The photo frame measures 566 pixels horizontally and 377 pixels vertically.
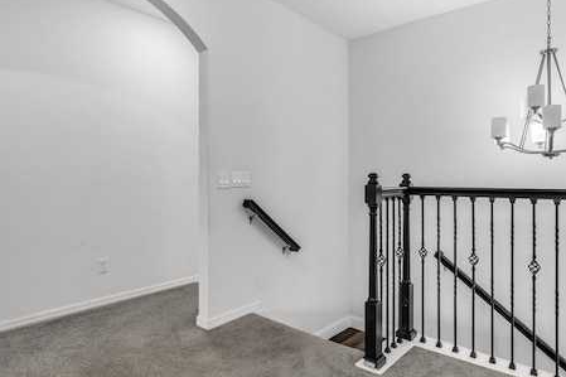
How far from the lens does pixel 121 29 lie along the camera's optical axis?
3.37 meters

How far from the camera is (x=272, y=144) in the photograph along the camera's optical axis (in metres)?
3.27

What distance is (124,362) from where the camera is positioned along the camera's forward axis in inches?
88.5

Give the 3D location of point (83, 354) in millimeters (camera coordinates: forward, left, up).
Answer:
(2366, 1201, -997)

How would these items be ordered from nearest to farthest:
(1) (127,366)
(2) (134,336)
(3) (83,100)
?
(1) (127,366) < (2) (134,336) < (3) (83,100)

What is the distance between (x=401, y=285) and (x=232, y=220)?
127 centimetres

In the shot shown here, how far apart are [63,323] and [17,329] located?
291mm

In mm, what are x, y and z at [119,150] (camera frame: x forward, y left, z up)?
(3386, 1444, 337)

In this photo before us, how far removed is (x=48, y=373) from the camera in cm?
213

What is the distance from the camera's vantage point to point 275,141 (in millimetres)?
3299

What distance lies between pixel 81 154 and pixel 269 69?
169 centimetres

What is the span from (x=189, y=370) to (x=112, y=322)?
3.43ft

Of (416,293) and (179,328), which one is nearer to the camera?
(179,328)

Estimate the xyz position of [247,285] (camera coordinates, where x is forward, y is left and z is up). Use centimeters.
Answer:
(305, 28, -75)

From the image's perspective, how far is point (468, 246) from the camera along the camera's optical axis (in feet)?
11.6

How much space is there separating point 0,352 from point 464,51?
417 centimetres

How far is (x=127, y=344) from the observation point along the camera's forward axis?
8.20 ft

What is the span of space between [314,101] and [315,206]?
40.3 inches

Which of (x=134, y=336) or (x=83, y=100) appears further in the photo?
(x=83, y=100)

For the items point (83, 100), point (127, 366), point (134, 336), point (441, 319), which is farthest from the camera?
point (441, 319)

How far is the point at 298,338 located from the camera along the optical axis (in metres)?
2.59

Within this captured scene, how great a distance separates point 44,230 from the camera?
2945mm

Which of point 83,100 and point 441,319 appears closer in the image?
point 83,100
